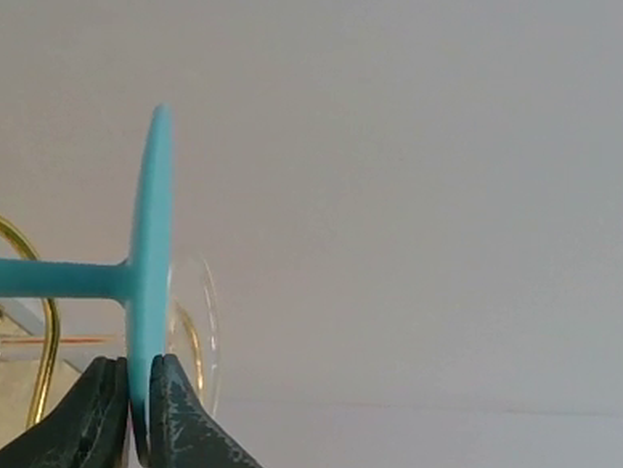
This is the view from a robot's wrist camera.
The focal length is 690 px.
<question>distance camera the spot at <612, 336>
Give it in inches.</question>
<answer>It's 27.7 inches away.</answer>
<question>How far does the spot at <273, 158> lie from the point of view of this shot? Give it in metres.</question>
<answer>Roughly 0.462 metres from the viewpoint.</answer>
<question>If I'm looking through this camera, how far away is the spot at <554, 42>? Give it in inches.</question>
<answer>14.5 inches.</answer>
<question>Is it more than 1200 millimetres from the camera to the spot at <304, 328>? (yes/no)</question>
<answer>No.</answer>
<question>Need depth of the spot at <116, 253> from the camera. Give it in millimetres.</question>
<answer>I'd say 603 millimetres.</answer>
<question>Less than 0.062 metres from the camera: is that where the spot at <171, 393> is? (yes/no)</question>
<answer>No.</answer>
